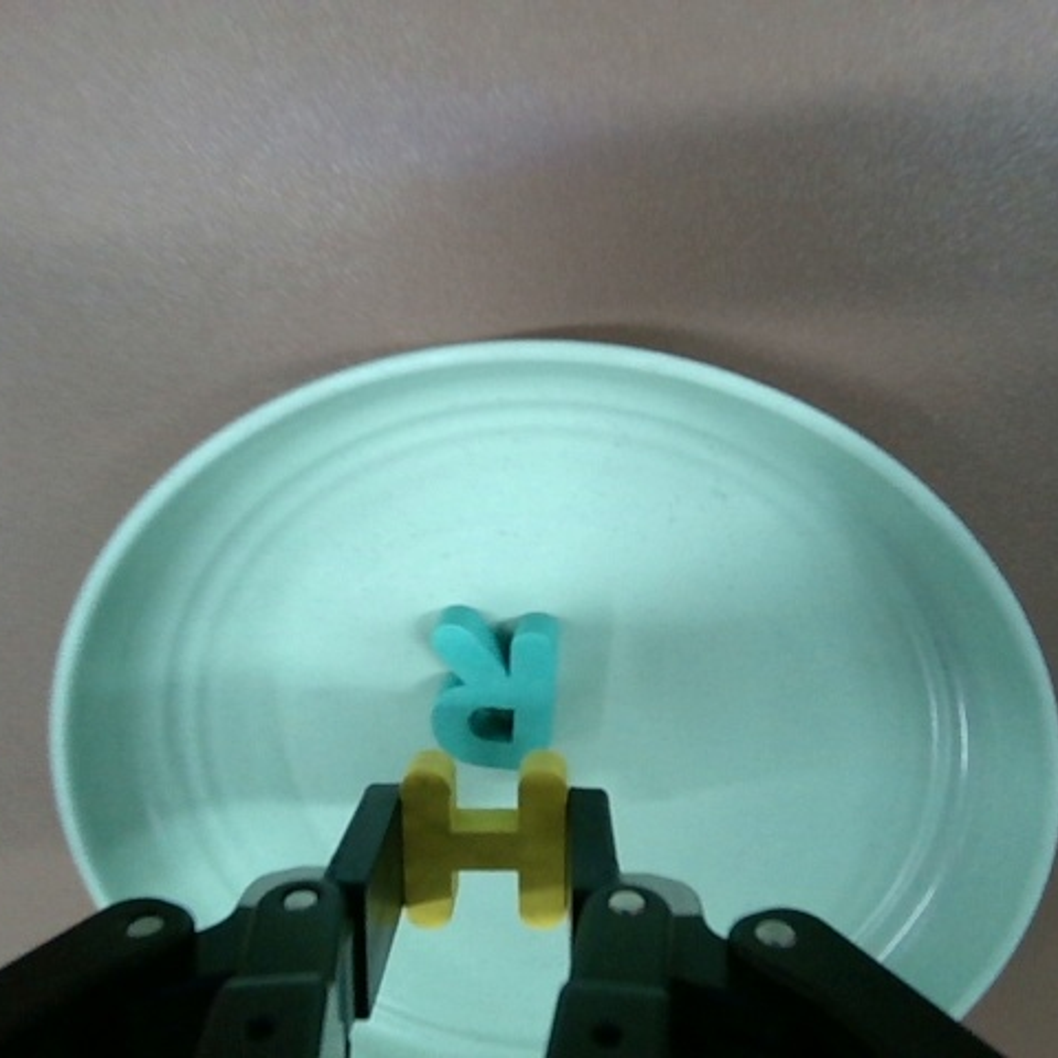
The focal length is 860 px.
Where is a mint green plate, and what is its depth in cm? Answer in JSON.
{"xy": [807, 704], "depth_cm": 18.1}
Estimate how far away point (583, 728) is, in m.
0.19
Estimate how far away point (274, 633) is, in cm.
18.4
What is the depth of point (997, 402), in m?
0.16
